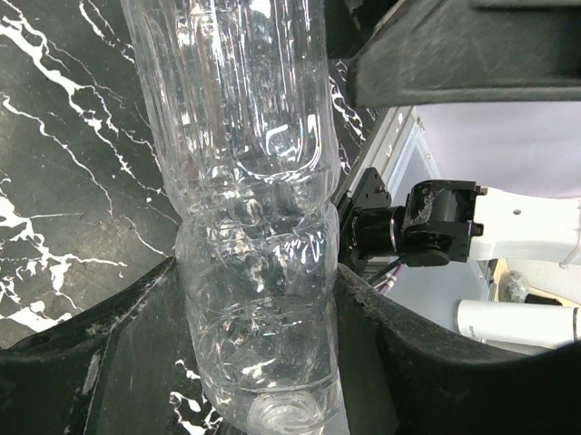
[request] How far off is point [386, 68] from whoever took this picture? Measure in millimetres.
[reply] 95 mm
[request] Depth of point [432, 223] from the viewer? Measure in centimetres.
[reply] 42.3 cm
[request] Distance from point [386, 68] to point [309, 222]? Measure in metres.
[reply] 0.046 m
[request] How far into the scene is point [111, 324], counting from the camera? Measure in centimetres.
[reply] 8.4 cm
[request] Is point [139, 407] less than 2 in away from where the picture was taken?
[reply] Nope
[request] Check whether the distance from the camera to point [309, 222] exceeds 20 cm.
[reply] Nope
